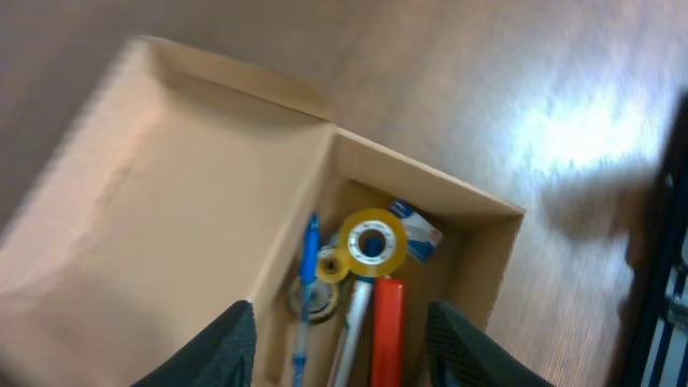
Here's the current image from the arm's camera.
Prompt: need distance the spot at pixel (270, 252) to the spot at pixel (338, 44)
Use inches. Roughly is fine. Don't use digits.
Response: nine inches

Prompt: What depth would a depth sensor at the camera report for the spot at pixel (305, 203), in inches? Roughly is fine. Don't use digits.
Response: nine inches

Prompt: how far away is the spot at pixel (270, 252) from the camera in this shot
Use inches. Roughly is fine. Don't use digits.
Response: eight inches

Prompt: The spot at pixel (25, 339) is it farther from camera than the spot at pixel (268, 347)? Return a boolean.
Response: false

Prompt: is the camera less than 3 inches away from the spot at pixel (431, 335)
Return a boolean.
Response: false

